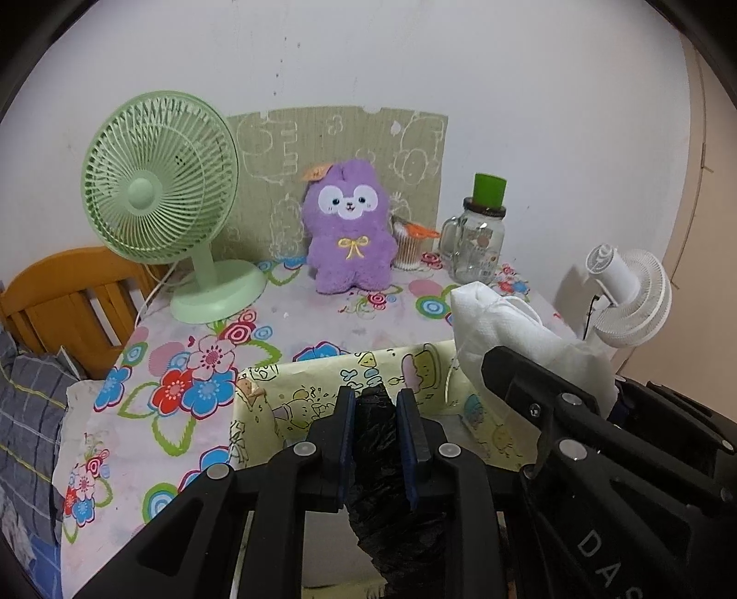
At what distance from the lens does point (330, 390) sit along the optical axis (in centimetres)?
20.0

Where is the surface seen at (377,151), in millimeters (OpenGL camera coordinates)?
(11, 296, -430)

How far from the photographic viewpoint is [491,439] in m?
0.207

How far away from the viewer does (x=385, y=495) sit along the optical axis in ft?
0.317

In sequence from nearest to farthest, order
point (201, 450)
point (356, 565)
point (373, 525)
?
point (373, 525)
point (356, 565)
point (201, 450)

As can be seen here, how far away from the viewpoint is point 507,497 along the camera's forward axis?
2.32 inches

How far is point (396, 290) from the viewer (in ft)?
1.436

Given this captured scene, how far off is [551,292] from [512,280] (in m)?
0.339

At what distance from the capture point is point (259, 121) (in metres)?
0.357

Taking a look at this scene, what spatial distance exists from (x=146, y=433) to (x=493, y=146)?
706 millimetres

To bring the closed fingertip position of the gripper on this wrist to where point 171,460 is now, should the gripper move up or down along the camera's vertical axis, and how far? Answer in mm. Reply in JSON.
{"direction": "down", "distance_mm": 99}

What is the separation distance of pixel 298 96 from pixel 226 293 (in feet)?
1.123

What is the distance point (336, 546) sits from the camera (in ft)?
0.527

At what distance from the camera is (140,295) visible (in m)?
0.481

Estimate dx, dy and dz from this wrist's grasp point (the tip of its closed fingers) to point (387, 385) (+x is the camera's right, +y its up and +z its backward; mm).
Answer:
(12, -13, -78)

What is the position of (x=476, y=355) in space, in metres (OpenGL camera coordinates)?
(0.047, -0.015, -0.120)

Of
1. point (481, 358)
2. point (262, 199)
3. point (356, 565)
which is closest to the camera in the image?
point (481, 358)

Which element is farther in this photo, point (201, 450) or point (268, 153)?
point (268, 153)

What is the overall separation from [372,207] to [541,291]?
1.866 feet

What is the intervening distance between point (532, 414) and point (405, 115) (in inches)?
19.60

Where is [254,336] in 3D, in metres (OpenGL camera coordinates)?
(-0.153, -0.019, -0.347)

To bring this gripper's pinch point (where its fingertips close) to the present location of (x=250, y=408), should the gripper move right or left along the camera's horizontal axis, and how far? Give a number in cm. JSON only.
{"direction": "left", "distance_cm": 7.7}

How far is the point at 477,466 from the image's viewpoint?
0.219 ft

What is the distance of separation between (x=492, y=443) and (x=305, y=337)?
24.8 centimetres

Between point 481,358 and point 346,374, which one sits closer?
point 481,358

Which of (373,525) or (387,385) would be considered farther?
(387,385)

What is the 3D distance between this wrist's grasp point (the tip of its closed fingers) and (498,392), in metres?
0.058
